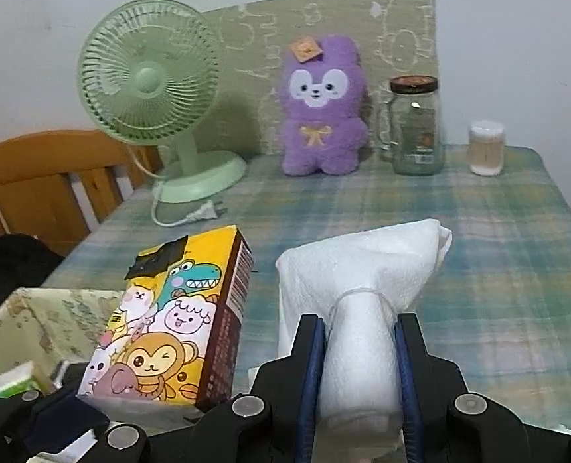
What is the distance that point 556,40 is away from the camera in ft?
1.66

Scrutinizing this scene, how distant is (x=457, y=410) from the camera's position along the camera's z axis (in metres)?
0.07

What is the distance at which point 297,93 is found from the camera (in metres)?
0.61

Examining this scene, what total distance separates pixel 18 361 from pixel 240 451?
35.1cm

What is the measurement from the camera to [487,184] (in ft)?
1.73

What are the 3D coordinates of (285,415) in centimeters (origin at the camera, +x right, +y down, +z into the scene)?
(-0.1, 3.8, 8.0)

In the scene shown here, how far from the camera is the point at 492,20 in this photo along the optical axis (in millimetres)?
528

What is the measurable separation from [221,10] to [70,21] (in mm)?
364

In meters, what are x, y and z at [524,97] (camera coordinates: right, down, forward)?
(0.394, -0.229, 0.575)

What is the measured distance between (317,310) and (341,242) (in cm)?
2.6

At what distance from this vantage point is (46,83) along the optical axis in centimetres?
79.5

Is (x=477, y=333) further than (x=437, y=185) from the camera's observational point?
No

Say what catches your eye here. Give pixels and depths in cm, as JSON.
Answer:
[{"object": "purple plush", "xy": [320, 106], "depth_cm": 59.3}]

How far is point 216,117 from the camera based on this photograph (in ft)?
2.47

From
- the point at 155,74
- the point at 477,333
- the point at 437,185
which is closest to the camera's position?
the point at 477,333

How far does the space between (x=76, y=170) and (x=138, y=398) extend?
0.91m

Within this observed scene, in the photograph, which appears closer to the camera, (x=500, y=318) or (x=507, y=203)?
(x=500, y=318)

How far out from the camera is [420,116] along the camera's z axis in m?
0.54
